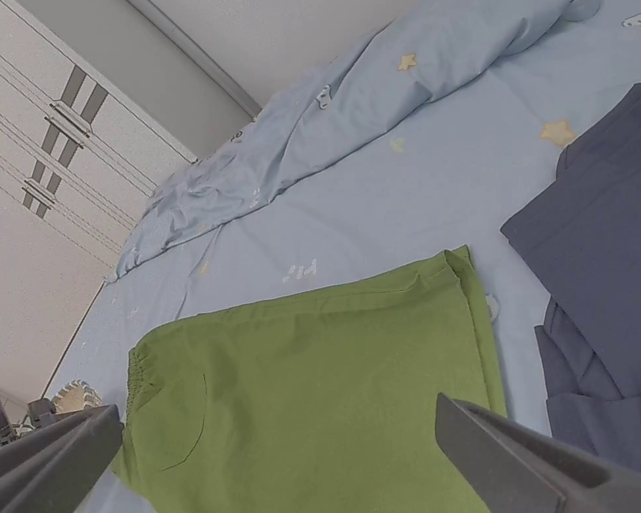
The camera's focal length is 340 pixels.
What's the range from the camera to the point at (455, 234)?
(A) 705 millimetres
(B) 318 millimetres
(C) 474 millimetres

(B)

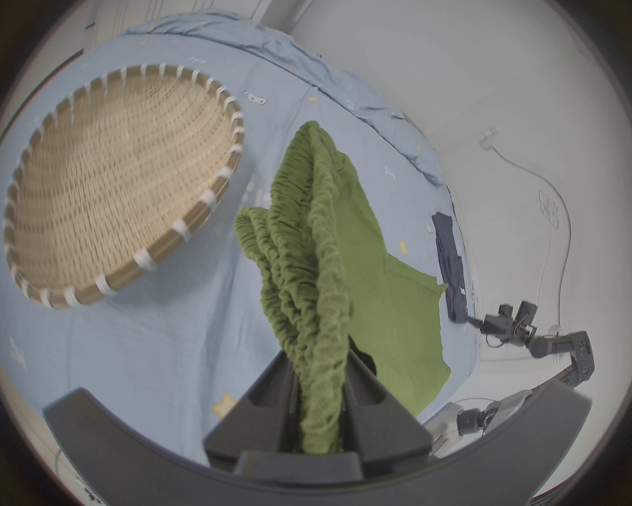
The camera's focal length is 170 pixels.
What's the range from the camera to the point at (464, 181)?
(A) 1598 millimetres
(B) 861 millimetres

(B)

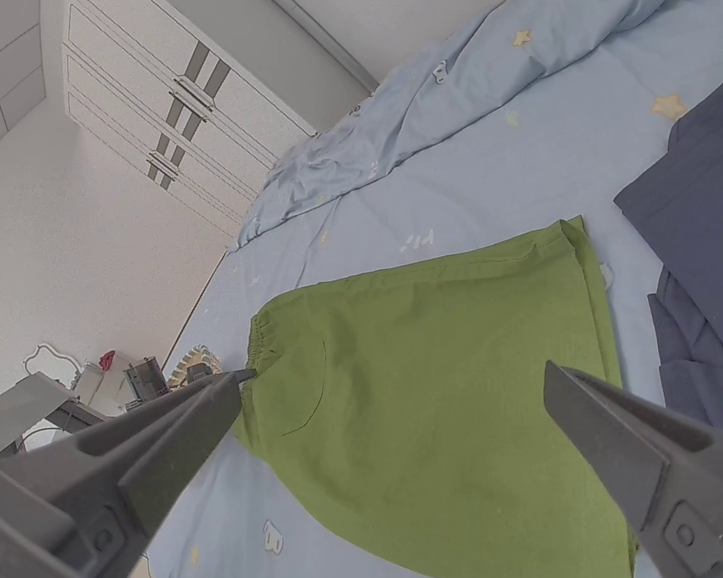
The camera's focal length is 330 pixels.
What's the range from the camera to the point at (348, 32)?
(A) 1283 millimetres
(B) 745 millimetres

(A)

